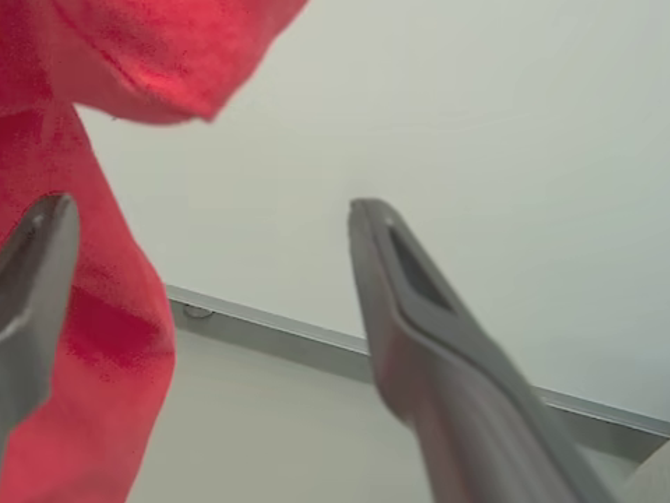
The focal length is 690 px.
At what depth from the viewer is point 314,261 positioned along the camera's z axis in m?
0.741

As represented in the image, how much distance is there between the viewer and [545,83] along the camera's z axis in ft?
1.999

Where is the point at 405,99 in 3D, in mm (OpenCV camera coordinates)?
(63, -137, 633)

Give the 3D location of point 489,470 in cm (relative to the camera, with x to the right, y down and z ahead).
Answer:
(1.4, 2.0, 7.2)

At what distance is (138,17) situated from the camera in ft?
0.259

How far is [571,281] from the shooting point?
707 mm

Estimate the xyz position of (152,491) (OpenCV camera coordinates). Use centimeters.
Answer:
(-17.4, 22.9, 66.4)

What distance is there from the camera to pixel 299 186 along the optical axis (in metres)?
0.697

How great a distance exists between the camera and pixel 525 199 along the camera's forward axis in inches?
26.31

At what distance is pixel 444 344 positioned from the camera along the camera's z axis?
8.3 cm

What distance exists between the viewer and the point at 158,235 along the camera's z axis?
0.754 m

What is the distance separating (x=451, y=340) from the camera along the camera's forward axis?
8.4cm

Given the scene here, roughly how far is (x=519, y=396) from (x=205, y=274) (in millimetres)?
715

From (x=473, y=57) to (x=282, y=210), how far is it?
0.780 feet
